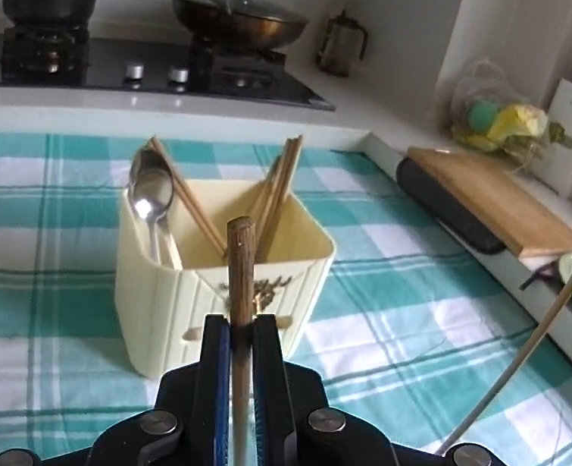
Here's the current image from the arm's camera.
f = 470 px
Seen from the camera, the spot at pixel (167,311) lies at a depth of 33 cm.
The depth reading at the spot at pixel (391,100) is 120 cm.
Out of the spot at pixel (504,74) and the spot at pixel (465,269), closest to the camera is the spot at pixel (465,269).
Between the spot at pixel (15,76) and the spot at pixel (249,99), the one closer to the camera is the spot at pixel (15,76).
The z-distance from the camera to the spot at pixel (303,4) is 130 cm.
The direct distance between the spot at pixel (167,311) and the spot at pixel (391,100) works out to 102 cm.
